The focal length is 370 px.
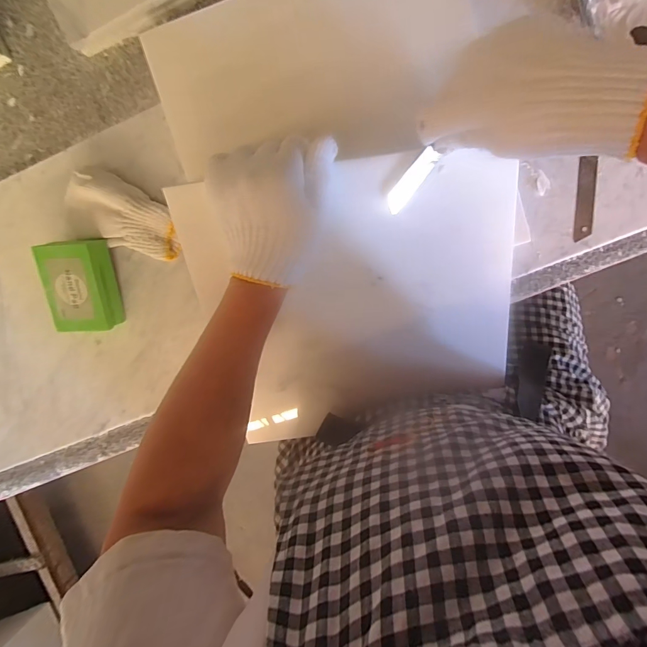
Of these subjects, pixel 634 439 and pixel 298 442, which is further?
pixel 634 439

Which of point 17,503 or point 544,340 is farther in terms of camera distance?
point 17,503

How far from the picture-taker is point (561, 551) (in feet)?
0.577

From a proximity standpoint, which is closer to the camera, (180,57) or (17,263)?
(180,57)

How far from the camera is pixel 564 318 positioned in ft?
1.486

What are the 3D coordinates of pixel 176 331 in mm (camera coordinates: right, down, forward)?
(-163, 5, 424)

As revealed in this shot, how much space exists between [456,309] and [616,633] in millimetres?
264

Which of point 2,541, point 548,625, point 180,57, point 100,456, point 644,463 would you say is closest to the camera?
point 548,625

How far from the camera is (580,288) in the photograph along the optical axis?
1082 millimetres

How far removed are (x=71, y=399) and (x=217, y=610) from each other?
0.319m

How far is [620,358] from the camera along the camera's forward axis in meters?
1.105

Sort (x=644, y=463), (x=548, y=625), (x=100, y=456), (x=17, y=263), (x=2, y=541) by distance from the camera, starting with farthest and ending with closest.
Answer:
(x=2, y=541) > (x=644, y=463) > (x=100, y=456) > (x=17, y=263) > (x=548, y=625)

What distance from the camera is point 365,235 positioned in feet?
1.044

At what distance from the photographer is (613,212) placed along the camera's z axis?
337 mm

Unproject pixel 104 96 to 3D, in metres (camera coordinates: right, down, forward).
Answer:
(-0.231, -0.242, 0.376)

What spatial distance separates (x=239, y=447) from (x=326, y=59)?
37.0 cm

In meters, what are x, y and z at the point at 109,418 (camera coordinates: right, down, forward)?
(-0.247, 0.106, 0.453)

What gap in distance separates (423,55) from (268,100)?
6.13 inches

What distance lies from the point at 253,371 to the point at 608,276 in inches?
47.44

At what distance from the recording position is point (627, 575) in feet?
0.500

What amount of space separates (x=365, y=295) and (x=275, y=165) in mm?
151

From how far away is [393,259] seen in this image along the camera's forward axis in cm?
33.8

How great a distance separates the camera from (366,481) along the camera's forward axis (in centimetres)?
24.8
